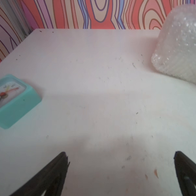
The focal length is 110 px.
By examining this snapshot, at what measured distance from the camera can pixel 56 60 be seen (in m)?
0.287

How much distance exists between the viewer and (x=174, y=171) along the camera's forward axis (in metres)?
0.115

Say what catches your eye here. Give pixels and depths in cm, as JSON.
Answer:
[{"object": "small green clock", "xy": [1, 100], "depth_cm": 18.4}]

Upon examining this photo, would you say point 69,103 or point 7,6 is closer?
point 69,103

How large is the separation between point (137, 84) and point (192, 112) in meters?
0.104

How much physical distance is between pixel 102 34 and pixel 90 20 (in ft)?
0.302

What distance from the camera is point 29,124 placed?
0.186 m

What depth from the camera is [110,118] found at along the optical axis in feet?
0.559

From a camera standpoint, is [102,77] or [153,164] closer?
[153,164]

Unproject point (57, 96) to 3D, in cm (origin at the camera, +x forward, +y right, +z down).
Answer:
(21.4, -6.9, -0.3)

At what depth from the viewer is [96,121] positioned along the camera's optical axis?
0.172 m

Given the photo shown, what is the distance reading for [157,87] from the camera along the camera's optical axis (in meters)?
0.196

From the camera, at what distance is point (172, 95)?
0.179 metres

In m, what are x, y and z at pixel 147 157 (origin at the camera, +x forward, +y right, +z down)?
(0.130, 0.062, 0.071)

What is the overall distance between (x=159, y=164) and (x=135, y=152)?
1.24 inches

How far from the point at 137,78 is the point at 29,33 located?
430 millimetres

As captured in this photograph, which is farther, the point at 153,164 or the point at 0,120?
the point at 0,120

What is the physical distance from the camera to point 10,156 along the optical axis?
0.160 meters
